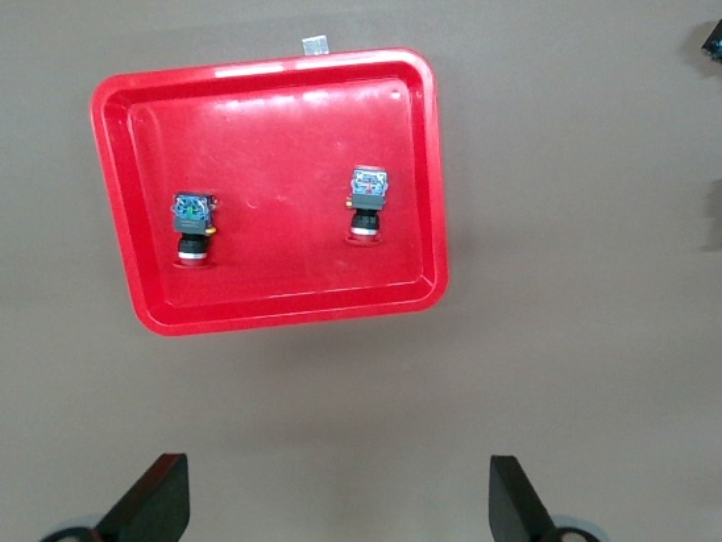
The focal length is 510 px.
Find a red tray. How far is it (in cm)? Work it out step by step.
Location: (277, 274)
Edges: (111, 209), (441, 176)
Apparent span = sqrt((441 - 111)^2 + (209 - 176)^2) = 332 px
Real span ≈ 33.0 cm
Depth = focal length * real span / apparent span = 510 * 33.0 / 332 = 50.7 cm
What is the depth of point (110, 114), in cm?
48.3
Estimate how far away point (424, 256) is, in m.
0.552
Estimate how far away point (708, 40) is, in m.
0.513
